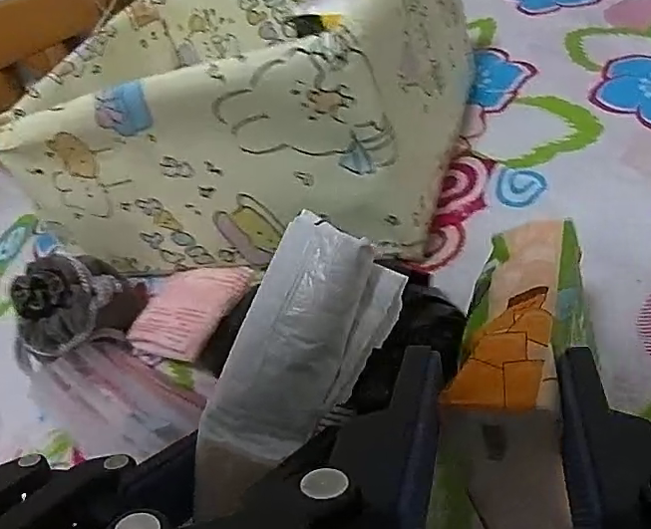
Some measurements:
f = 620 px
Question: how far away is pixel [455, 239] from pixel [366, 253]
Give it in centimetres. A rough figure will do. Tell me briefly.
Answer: It comes to 10 centimeters.

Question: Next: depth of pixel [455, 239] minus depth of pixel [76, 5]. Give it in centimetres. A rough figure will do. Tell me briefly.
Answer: -51 centimeters, approximately.

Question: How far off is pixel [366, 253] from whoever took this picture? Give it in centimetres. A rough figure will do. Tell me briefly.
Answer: Roughly 16 centimeters from the viewpoint.

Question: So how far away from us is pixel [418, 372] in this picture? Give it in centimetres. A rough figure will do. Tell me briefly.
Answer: Roughly 11 centimeters.

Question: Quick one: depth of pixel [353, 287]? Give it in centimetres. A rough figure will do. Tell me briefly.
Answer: About 15 centimeters.

